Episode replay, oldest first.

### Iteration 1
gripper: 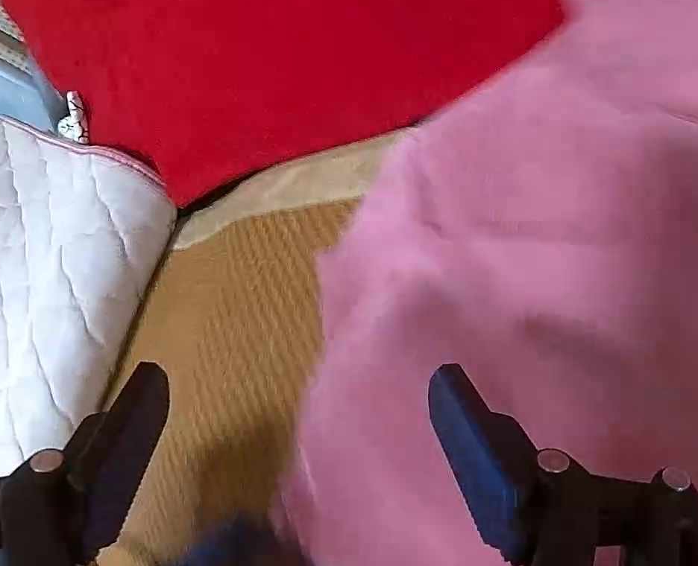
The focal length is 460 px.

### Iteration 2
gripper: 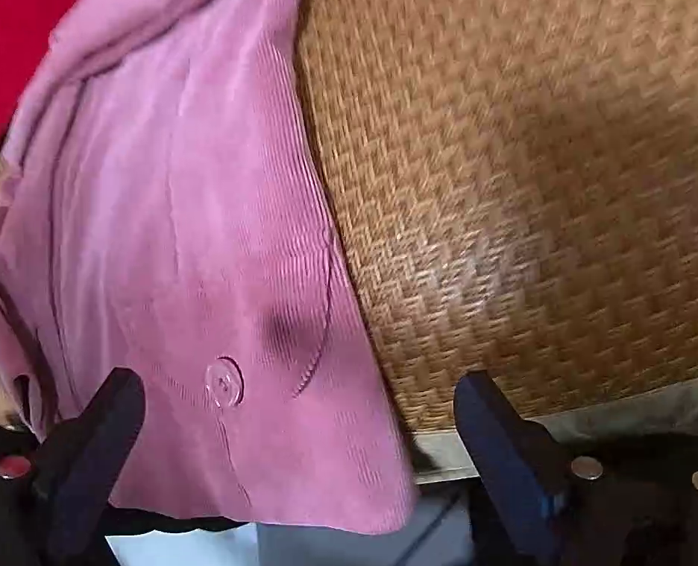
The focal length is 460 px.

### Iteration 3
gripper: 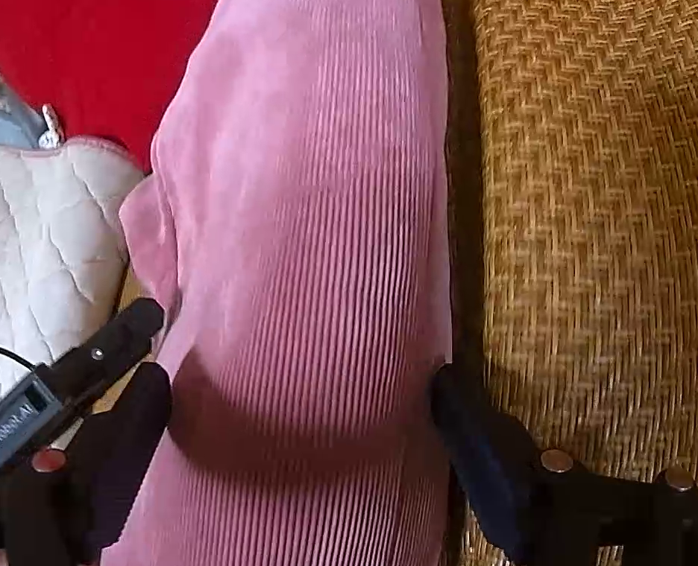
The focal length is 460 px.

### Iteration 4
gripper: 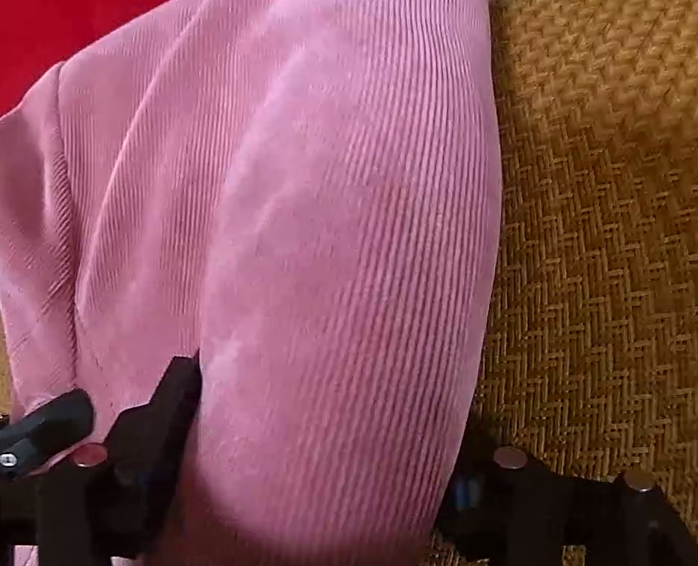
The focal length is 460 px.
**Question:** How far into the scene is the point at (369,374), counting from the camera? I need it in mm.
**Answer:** 83 mm

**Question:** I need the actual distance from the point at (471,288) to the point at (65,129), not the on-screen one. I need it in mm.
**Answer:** 171 mm

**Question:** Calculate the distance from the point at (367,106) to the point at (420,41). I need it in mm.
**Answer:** 27 mm

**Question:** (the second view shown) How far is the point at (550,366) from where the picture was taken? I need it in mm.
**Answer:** 112 mm

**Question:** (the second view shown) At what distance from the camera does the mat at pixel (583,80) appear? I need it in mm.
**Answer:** 113 mm

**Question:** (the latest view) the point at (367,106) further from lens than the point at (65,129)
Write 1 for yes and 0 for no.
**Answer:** 0

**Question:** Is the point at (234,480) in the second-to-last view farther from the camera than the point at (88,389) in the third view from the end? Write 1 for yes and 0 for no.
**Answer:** 0

